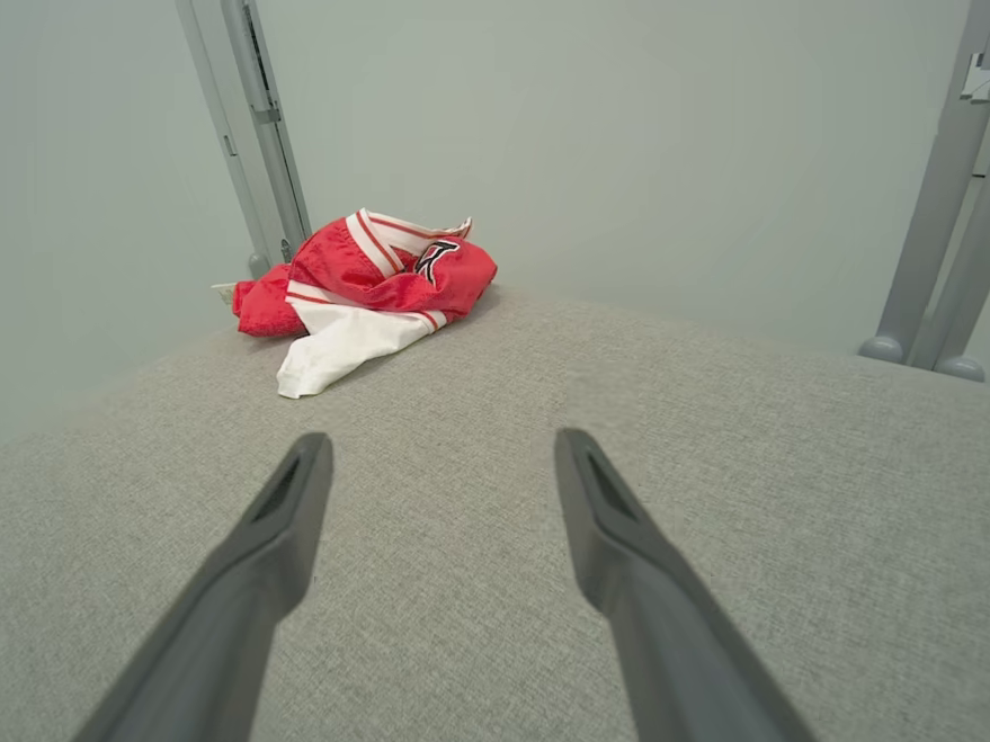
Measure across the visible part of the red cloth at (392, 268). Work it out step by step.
True span ≈ 20.2 cm
Endpoints: (264, 275), (495, 264)
Span in the image = sqrt((495 - 264)^2 + (275 - 264)^2) = 231 px
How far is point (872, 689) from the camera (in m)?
0.170
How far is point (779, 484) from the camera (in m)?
0.245
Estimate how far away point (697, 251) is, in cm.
66.5
